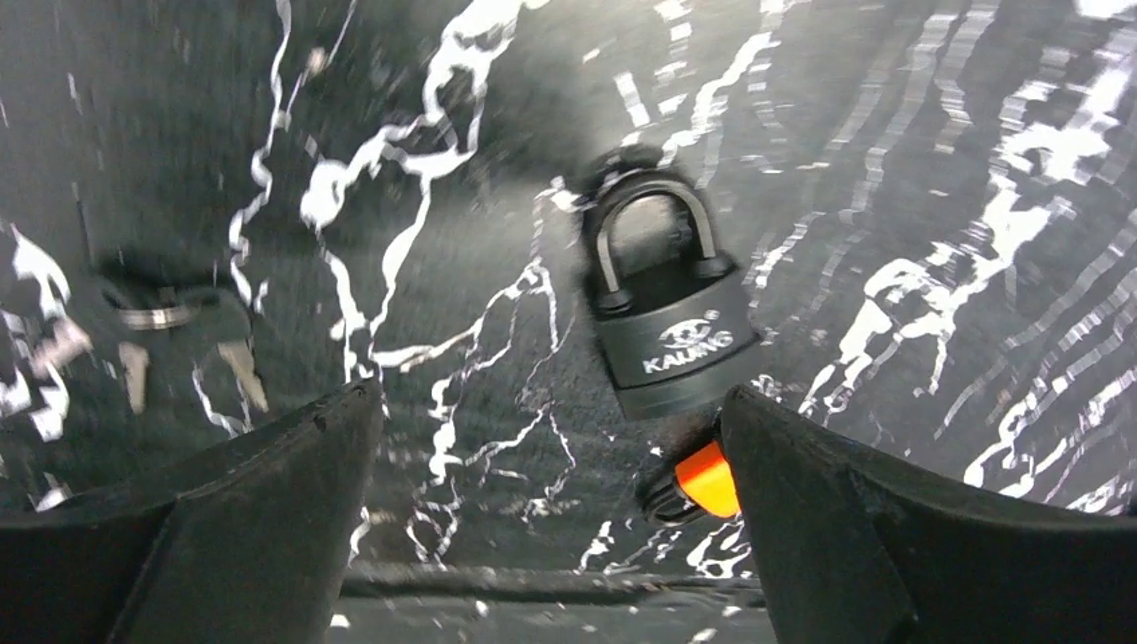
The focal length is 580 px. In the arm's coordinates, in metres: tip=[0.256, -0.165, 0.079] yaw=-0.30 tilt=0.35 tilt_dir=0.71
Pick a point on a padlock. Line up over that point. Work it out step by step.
Padlock: pixel (676, 336)
Where the gripper would land: (515, 276)
Gap right in the image ~ 0.052 m
Gap up in the image ~ -0.014 m
Image right, in the arm's axes = (cos(yaw), sin(yaw)) = (cos(-0.30), sin(-0.30)) = (0.955, -0.296)
Image up, in the arm's axes = (-sin(yaw), cos(yaw)) = (0.296, 0.955)
Move = gap right * image right + gap up * image up = 0.052 * (0.955, -0.296) + (-0.014) * (0.296, 0.955) = (0.046, -0.029) m
Target = tip + move = (0.256, -0.165) + (0.046, -0.029) = (0.302, -0.194) m
Distance to move = sqrt(0.046**2 + (-0.029)**2) = 0.054 m
Already lined up (within 0.02 m)? 0.054 >= 0.02, so no
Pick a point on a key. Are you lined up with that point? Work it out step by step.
Key: pixel (219, 329)
Where the gripper would land: (515, 276)
Gap right in the image ~ -0.099 m
Gap up in the image ~ -0.008 m
Image right, in the arm's axes = (cos(yaw), sin(yaw)) = (cos(-0.30), sin(-0.30)) = (0.955, -0.296)
Image up, in the arm's axes = (-sin(yaw), cos(yaw)) = (0.296, 0.955)
Move = gap right * image right + gap up * image up = -0.099 * (0.955, -0.296) + (-0.008) * (0.296, 0.955) = (-0.097, 0.022) m
Target = tip + move = (0.256, -0.165) + (-0.097, 0.022) = (0.159, -0.143) m
Distance to move = sqrt((-0.097)**2 + 0.022**2) = 0.099 m
Lined up (within 0.02 m)? 0.099 >= 0.02, so no
